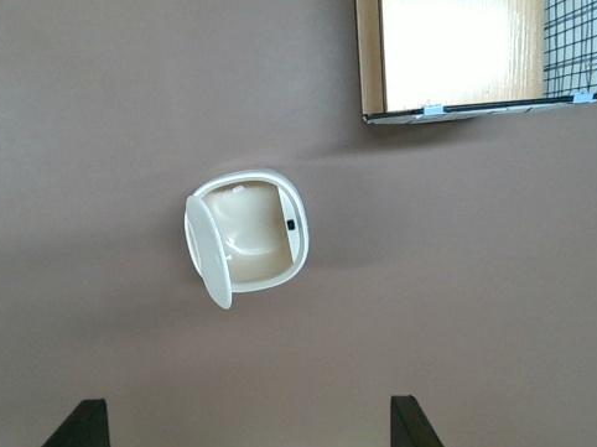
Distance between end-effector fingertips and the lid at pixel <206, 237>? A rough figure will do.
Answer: 15 in
